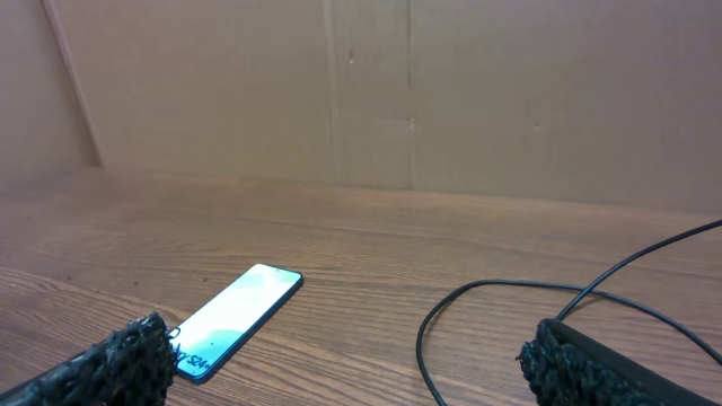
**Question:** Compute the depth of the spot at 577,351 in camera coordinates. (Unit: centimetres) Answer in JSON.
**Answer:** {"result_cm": 7.7}

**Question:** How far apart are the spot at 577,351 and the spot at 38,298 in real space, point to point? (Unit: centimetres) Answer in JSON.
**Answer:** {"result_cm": 57.7}

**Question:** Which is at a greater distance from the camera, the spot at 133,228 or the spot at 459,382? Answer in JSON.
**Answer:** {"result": "spot at 133,228"}

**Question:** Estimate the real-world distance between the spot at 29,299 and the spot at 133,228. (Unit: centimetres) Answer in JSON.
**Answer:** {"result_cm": 17.9}

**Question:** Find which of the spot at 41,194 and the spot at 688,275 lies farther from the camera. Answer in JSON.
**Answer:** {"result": "spot at 41,194"}

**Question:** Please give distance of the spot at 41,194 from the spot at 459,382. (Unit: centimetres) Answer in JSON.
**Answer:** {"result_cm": 95.2}

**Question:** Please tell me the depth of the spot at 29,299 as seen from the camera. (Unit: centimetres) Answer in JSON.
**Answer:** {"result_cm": 44.3}

